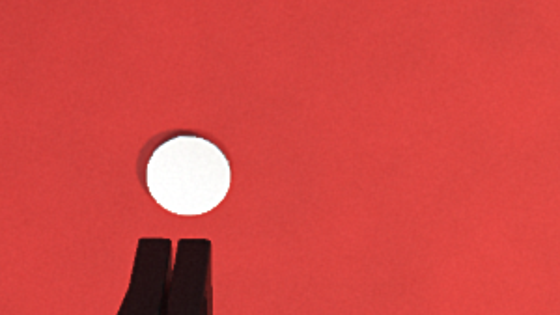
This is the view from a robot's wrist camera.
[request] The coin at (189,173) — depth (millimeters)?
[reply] 245 millimeters.
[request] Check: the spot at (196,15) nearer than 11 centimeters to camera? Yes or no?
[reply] No.
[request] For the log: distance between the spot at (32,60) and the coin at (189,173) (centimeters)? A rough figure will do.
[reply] 4 centimeters.
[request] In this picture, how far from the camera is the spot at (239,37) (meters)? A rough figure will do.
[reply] 0.24 meters.
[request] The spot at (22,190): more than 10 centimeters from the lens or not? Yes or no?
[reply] Yes.
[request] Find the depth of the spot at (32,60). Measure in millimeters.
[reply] 237 millimeters.
